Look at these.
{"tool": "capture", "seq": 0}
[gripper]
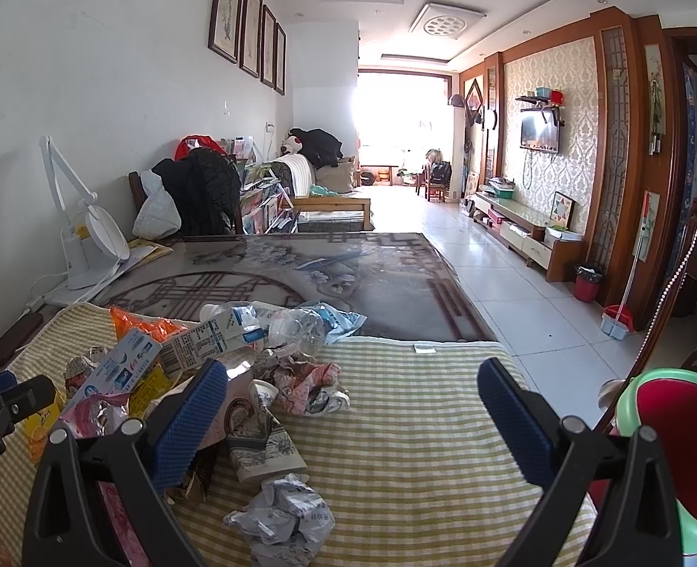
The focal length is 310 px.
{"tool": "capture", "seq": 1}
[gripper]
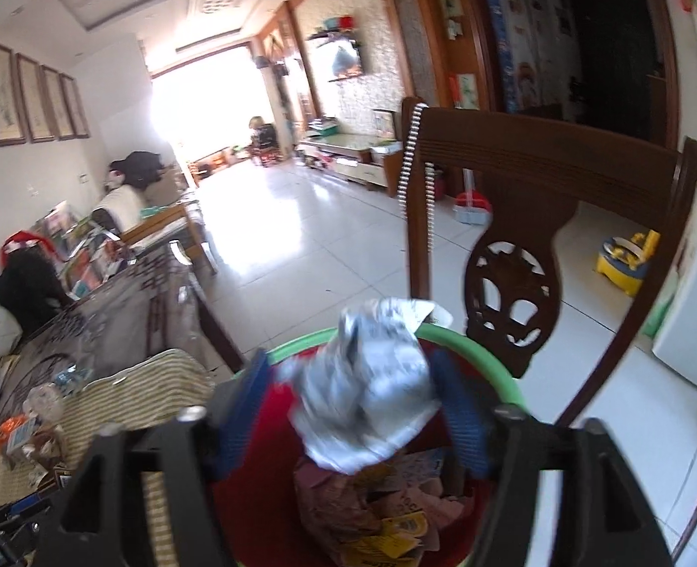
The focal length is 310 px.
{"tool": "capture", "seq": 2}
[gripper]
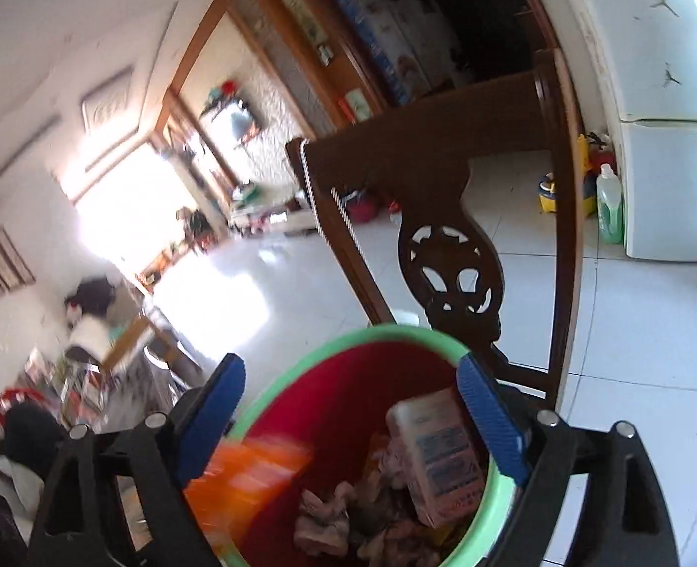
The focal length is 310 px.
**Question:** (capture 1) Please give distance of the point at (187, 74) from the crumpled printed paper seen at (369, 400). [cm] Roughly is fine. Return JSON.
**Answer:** {"estimate_cm": 539}

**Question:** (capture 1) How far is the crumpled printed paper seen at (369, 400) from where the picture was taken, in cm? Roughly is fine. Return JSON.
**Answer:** {"estimate_cm": 11}

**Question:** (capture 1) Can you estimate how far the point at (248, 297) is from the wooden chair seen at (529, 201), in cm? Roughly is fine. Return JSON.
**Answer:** {"estimate_cm": 170}

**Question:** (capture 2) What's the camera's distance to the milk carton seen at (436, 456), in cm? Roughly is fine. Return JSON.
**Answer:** {"estimate_cm": 21}

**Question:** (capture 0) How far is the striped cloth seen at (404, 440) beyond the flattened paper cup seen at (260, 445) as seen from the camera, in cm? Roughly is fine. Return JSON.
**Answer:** {"estimate_cm": 4}

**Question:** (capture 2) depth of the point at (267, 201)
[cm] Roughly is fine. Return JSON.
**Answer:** {"estimate_cm": 307}

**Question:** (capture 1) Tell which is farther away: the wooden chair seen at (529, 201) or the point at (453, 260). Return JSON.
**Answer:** {"estimate": "point at (453, 260)"}

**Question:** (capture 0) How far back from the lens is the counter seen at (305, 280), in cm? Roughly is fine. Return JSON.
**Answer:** {"estimate_cm": 52}

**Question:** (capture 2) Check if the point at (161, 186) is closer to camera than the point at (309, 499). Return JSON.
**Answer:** {"estimate": false}

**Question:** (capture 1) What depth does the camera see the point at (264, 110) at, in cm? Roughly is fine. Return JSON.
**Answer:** {"estimate_cm": 442}

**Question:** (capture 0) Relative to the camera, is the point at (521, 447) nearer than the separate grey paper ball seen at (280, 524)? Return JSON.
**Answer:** {"estimate": true}

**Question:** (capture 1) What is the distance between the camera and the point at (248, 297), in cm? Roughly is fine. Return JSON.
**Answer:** {"estimate_cm": 178}

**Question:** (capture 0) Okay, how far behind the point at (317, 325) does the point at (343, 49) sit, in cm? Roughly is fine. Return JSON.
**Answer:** {"estimate_cm": 239}

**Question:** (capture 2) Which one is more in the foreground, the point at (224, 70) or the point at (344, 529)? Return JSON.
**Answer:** {"estimate": "point at (344, 529)"}

